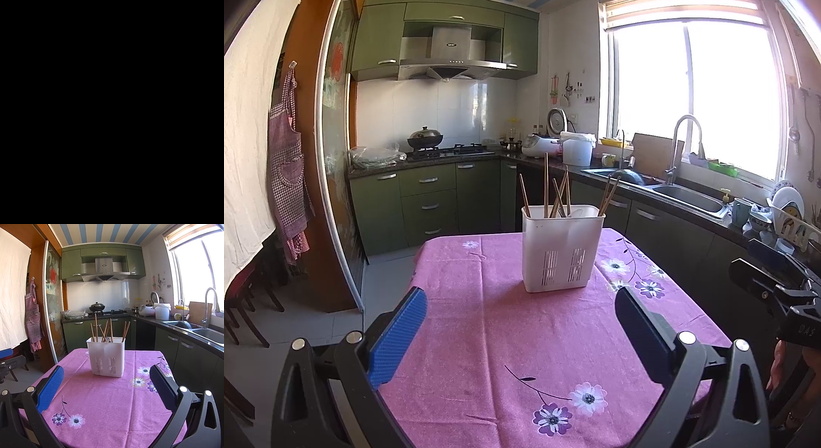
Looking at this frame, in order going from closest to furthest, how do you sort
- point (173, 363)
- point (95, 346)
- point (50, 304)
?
point (95, 346)
point (173, 363)
point (50, 304)

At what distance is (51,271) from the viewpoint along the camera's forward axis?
128.3 cm

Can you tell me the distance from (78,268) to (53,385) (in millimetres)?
2189

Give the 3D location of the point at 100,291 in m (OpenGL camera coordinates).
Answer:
(-0.249, 1.023, -2.250)

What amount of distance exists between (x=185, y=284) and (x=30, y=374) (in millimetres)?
3012

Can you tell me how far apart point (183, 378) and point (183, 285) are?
54.03 inches

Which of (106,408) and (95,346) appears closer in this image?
(106,408)

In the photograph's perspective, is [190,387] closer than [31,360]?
Yes

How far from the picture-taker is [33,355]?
186.8cm

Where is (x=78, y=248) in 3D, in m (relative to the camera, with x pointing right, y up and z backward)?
(-0.649, 1.789, -1.528)

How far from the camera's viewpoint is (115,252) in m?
1.689

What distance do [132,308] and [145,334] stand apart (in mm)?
1203

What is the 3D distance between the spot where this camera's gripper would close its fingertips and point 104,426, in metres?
0.215

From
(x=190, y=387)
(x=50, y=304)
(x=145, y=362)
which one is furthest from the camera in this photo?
(x=50, y=304)

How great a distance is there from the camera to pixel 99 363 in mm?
410

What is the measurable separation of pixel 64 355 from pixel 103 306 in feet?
3.959

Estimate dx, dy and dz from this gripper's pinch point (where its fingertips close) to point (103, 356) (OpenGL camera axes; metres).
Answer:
(-0.025, -0.039, -0.267)

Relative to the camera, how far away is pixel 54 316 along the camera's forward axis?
1.477m

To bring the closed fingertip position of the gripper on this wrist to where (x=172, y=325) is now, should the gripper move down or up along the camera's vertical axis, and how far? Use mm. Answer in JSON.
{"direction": "up", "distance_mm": 137}

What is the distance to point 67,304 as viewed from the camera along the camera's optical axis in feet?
7.151

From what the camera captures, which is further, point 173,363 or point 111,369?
point 173,363

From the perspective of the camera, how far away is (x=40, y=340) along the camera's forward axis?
128.9cm

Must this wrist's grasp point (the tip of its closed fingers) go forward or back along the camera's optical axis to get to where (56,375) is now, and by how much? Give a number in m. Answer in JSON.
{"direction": "back", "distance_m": 0.038}

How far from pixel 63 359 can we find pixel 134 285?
238.7 cm

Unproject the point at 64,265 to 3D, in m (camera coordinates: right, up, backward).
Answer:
(-0.920, 1.412, -1.606)

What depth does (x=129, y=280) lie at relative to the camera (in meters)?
2.292

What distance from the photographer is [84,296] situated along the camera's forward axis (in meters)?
2.217
